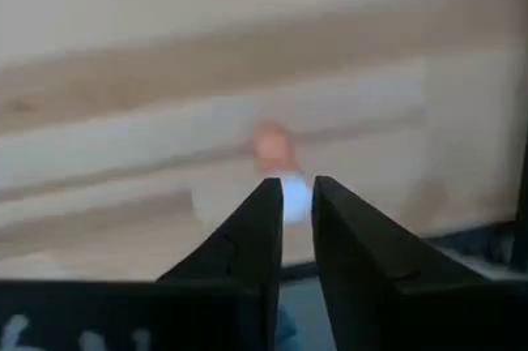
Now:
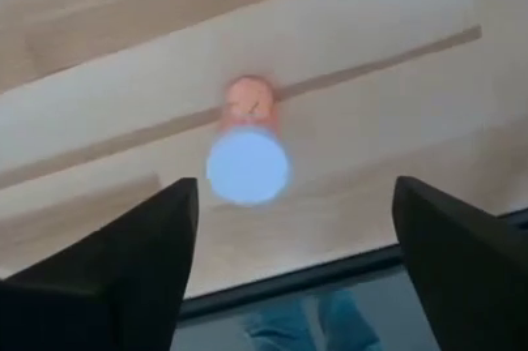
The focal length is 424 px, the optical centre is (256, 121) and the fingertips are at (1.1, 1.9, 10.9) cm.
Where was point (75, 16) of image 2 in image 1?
[154, 73]
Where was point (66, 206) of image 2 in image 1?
[109, 208]
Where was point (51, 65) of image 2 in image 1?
[126, 105]
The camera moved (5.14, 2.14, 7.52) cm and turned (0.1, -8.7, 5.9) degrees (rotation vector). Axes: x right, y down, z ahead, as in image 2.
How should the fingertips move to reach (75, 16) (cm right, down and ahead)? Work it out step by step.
Match in image 1: (154, 73)
Lens distortion: small
Without the rotation = (154, 73) rotated by (-0.1, 8.7, -5.9) degrees = (216, 82)
Parallax in x = 216 - 75 = 141 px
Pixels from centre = 216 - 256 = -40 px
Depth = (focal length * move right - pixels from centre * move ahead) / parallax = (424 * 5.14 - (-40) * 7.52) / 141 = (2179.36 - (-300.8)) / 141 = 2480.16 / 141 = 17.6 cm
Right of the camera = (x - centre x) * depth / focal length = (75 - 256) * 17.6 / 424 = -7.5 cm
Down from the camera = (y - centre y) * depth / focal length = (16 - 121) * 17.6 / 424 = -4.4 cm
From the fingertips = (right, down, depth) - fingertips = (-7.5, -4.4, 17.6) - (1.1, 1.9, 10.9) = (-8.6, -6.3, 6.7) cm
Would closing now pinch that exact spot? no
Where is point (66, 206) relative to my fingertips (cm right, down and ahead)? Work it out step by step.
Match in image 1: (109, 208)
Lens distortion: small
Without the rotation = (109, 208) rotated by (-0.1, 8.7, -5.9) degrees = (187, 216)
Parallax in x = 187 - 66 = 121 px
Pixels from centre = 187 - 256 = -69 px
Depth = (focal length * move right - pixels from centre * move ahead) / parallax = (424 * 5.14 - (-69) * 7.52) / 121 = (2179.36 - (-518.88)) / 121 = 2698.24 / 121 = 22.3 cm
Right of the camera = (x - centre x) * depth / focal length = (66 - 256) * 22.3 / 424 = -10.0 cm
Down from the camera = (y - centre y) * depth / focal length = (206 - 121) * 22.3 / 424 = 4.5 cm
From the fingertips = (right, down, depth) - fingertips = (-10.0, 4.5, 22.3) - (1.1, 1.9, 10.9) = (-11.1, 2.6, 11.4) cm
Would closing now pinch that exact spot? no
